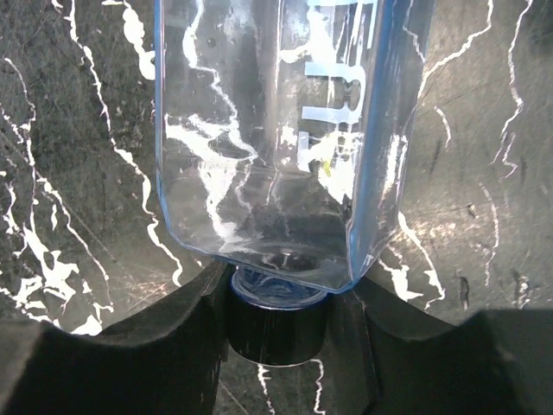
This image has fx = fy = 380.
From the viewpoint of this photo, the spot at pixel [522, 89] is 5.2 in away.
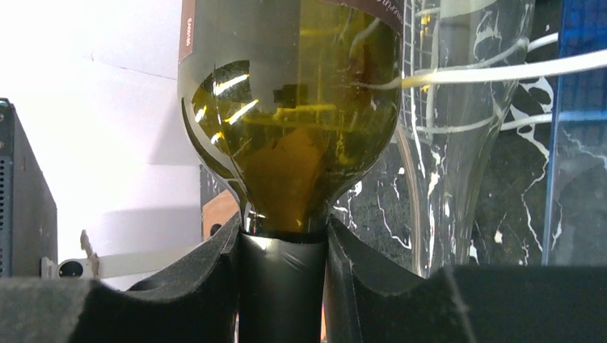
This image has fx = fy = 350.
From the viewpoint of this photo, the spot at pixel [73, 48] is 16.2 in away.
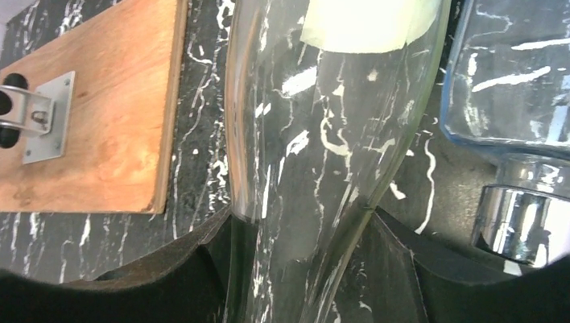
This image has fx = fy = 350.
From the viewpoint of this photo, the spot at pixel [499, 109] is 4.2 in away.
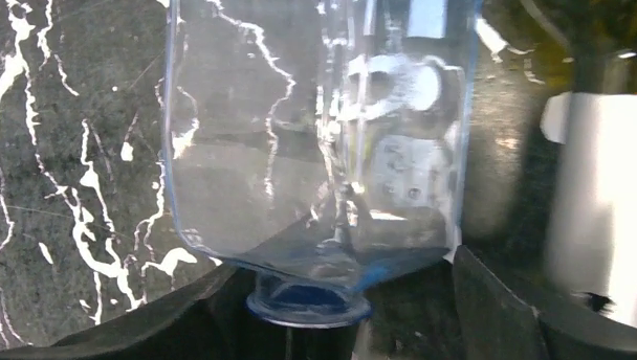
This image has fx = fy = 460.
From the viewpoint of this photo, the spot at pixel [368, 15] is 4.6 in away.
